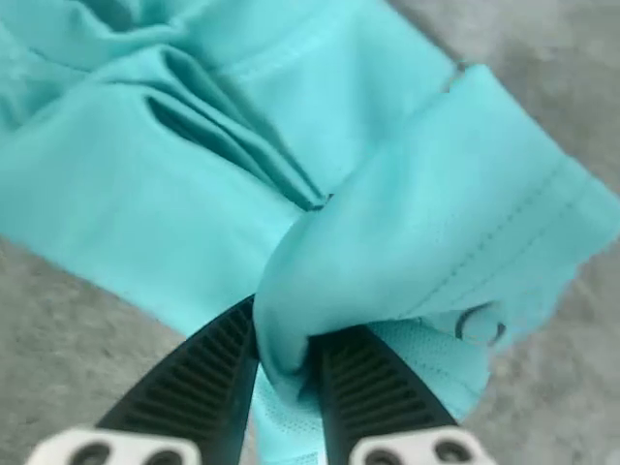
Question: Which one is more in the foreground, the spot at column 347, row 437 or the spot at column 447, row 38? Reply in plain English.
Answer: Depth-wise, of the spot at column 347, row 437 and the spot at column 447, row 38, the nearer is the spot at column 347, row 437.

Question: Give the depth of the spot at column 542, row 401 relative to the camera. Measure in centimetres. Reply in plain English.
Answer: As far as I can tell, the spot at column 542, row 401 is 19.0cm from the camera.

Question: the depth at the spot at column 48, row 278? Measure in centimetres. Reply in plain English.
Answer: The depth of the spot at column 48, row 278 is 16.6cm.

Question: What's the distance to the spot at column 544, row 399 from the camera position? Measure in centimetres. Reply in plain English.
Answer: The camera is separated from the spot at column 544, row 399 by 19.0cm.

